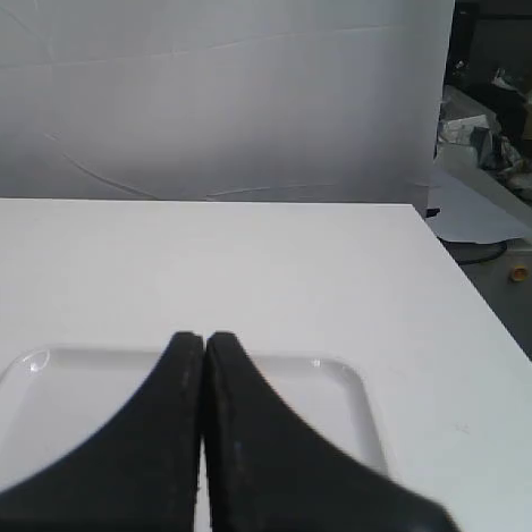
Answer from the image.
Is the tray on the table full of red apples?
No, the tray looks empty
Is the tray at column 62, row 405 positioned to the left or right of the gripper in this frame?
left
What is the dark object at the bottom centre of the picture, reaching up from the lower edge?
The gripper's fingers
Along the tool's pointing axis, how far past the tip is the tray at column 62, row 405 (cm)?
22.5 centimeters
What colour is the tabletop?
White
